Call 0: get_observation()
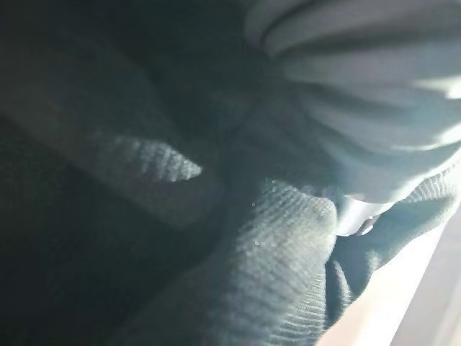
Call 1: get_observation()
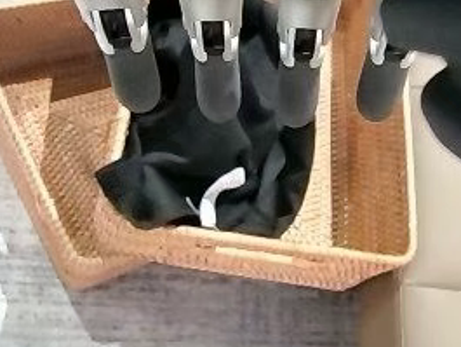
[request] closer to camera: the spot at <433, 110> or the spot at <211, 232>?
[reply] spot at <433, 110>
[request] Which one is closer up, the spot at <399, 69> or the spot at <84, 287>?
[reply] spot at <399, 69>
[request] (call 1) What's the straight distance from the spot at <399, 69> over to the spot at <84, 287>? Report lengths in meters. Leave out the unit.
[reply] 0.506
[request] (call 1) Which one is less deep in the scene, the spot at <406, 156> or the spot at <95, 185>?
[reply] spot at <406, 156>
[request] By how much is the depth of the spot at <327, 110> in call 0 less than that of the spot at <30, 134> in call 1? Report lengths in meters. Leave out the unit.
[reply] 0.562
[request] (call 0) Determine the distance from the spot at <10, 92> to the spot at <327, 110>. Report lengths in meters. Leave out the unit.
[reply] 0.103
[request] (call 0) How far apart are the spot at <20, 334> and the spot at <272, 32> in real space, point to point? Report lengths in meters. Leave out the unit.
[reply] 0.117
